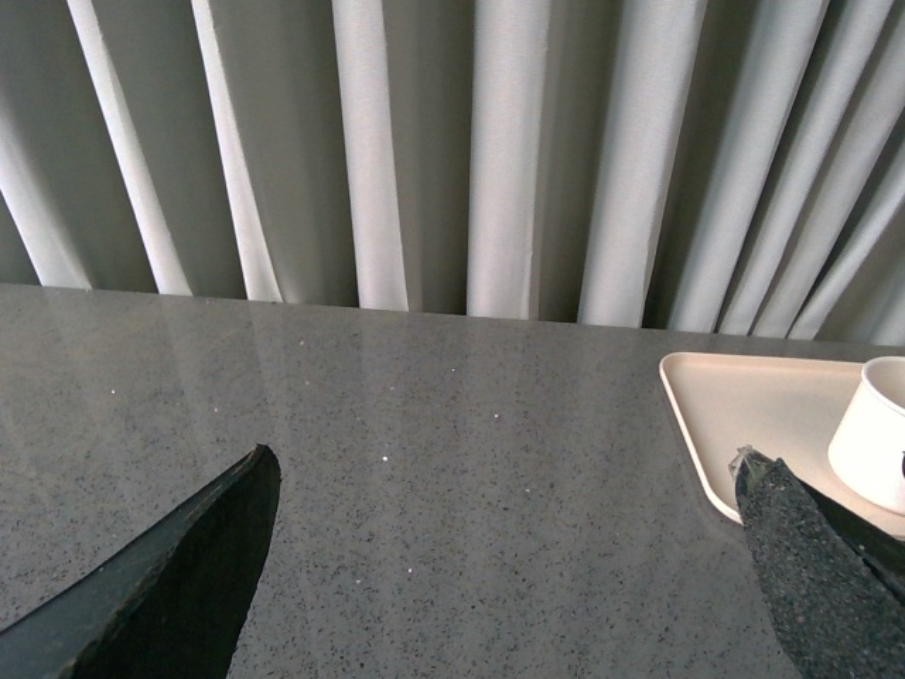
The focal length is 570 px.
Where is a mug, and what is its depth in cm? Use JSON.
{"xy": [868, 439], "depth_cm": 39.4}
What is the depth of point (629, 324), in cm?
65.9
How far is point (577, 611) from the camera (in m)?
0.342
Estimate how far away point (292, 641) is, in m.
0.322
